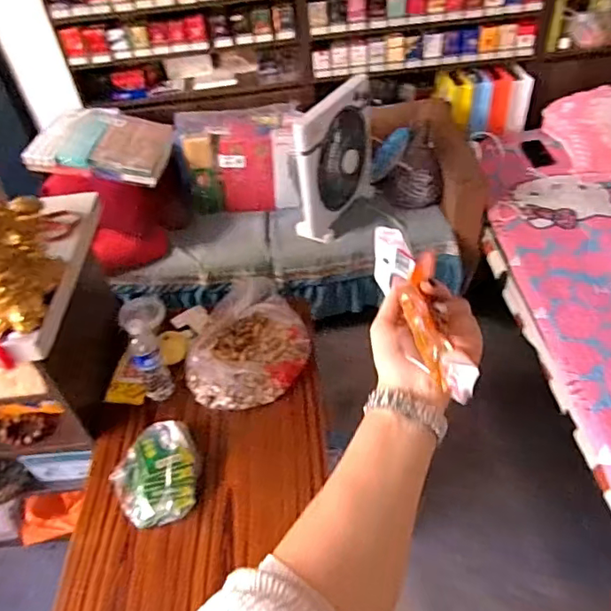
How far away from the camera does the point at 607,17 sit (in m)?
1.690

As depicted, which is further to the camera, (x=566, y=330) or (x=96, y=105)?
(x=96, y=105)

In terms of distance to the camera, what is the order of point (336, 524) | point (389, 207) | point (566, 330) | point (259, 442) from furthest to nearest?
point (389, 207), point (566, 330), point (259, 442), point (336, 524)

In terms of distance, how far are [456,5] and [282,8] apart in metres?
0.533

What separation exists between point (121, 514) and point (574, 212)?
1368 millimetres

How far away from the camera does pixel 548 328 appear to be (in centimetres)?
127.6

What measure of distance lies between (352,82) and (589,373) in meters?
0.961

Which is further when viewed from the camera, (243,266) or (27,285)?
(243,266)

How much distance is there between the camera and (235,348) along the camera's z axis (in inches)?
49.15

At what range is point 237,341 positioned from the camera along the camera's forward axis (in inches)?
49.62

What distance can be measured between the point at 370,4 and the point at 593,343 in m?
1.175

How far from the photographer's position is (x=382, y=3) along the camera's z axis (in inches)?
64.23

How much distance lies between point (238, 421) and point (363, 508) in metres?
0.836

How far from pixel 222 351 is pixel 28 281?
487 mm

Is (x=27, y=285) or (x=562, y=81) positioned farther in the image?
(x=562, y=81)

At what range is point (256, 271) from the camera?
5.379 ft

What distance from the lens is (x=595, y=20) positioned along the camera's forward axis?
168.3cm

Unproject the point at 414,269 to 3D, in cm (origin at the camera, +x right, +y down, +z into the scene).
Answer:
(9.2, -3.0, 45.1)

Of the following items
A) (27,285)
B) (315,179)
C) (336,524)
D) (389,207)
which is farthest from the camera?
(389,207)

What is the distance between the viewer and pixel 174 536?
3.215 ft

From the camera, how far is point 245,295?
1.258m

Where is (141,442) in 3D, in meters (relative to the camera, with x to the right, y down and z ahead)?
(-0.325, 0.270, 1.061)

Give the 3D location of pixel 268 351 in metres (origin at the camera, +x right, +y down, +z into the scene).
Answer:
(-0.085, 0.105, 1.236)
